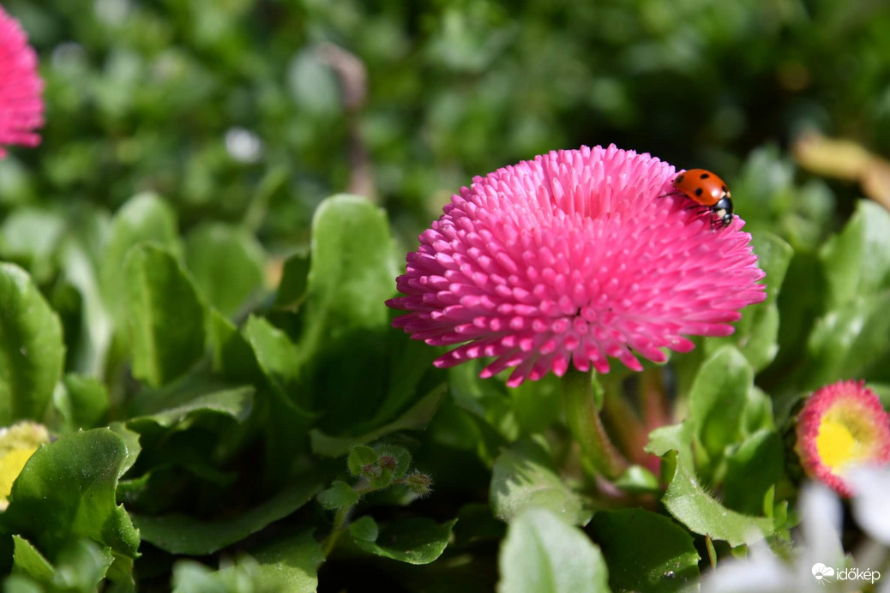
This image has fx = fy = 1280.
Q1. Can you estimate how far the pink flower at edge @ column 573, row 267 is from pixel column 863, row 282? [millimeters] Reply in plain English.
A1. Between pixel column 863, row 282 and the pink flower at edge @ column 573, row 267, the distance is 65 mm.

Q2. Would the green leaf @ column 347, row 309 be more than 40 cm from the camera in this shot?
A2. No

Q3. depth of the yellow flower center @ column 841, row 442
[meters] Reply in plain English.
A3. The yellow flower center @ column 841, row 442 is at a depth of 0.149 m.

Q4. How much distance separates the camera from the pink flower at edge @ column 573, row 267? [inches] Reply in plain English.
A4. The depth of the pink flower at edge @ column 573, row 267 is 5.0 in.

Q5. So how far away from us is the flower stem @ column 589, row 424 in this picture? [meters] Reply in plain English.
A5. The flower stem @ column 589, row 424 sits 0.146 m from the camera.

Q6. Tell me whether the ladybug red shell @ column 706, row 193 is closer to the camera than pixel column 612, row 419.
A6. Yes

